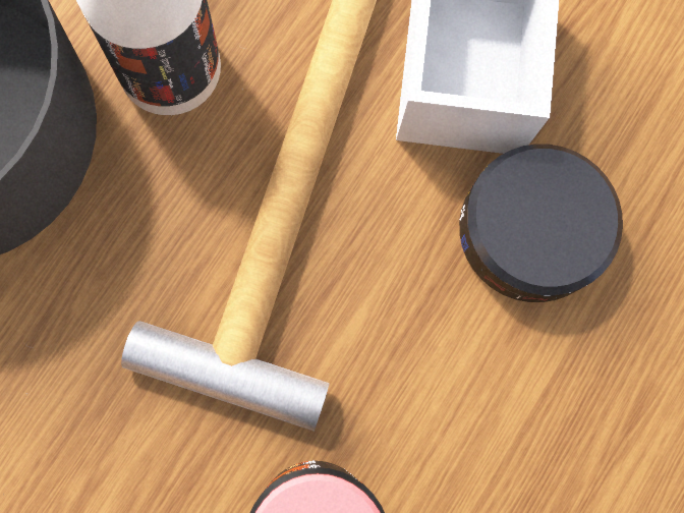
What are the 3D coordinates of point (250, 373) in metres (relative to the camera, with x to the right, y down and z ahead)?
(-0.048, 0.062, 0.480)

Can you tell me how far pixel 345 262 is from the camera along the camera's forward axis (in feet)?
1.705

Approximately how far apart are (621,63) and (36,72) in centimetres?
35.0

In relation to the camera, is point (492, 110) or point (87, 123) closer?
point (492, 110)

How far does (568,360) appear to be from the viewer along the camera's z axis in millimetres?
513

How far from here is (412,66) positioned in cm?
47.5

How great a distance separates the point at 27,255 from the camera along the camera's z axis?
0.513 m

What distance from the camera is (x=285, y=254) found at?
0.499 m

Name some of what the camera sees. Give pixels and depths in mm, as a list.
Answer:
- can (540, 223): 492 mm
- hammer (267, 254): 493 mm

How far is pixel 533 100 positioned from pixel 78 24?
0.895 feet

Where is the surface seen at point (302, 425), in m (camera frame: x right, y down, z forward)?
(-0.021, 0.091, 0.485)

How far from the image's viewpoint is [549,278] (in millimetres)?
486

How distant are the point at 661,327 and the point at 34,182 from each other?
0.353m

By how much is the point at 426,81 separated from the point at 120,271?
0.211 metres

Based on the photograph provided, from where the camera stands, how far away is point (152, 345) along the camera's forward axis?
480 mm

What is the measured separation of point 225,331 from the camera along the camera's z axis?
0.486 metres
